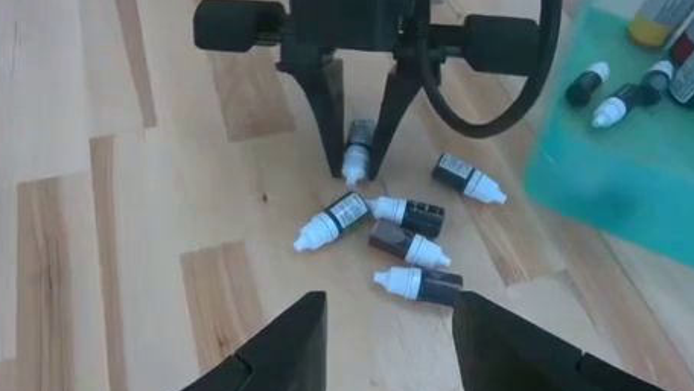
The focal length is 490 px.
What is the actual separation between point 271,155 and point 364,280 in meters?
0.11

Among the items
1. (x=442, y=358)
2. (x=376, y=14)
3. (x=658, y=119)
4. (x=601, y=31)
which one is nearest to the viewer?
(x=376, y=14)

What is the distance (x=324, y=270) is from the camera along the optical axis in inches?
11.23

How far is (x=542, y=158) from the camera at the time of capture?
0.29 metres

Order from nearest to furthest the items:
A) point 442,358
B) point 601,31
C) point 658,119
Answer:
point 442,358, point 658,119, point 601,31

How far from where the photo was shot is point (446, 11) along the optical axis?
0.43 metres

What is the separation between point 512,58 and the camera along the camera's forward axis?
0.25 meters

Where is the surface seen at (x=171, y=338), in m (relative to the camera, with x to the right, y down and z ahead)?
(-0.093, 0.076, 0.256)

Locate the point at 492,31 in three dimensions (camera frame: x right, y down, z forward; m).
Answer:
(0.072, -0.082, 0.251)

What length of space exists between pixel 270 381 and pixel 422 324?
218 millimetres

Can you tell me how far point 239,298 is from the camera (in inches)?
10.66

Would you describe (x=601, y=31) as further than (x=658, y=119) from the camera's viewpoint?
Yes

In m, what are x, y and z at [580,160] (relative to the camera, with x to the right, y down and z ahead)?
(0.129, -0.019, 0.275)

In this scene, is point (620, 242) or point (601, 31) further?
point (601, 31)

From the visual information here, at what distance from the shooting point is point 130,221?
0.959 feet

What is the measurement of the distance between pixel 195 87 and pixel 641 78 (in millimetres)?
348

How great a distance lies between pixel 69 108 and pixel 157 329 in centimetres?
17.7

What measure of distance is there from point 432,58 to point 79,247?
22.4 cm

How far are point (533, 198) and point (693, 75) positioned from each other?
0.550 ft

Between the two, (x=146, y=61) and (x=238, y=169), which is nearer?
(x=238, y=169)

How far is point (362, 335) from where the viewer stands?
0.869 feet

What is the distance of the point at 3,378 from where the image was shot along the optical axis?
0.778 feet

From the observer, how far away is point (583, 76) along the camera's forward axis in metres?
0.37
